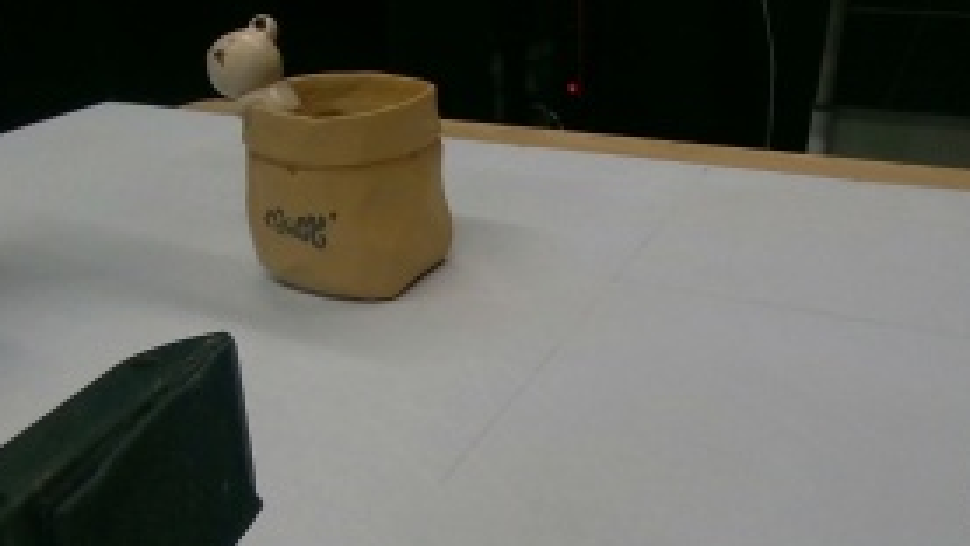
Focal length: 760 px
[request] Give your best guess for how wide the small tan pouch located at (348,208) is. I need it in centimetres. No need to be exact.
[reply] About 8 cm.
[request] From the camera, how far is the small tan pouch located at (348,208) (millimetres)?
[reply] Around 288 mm.
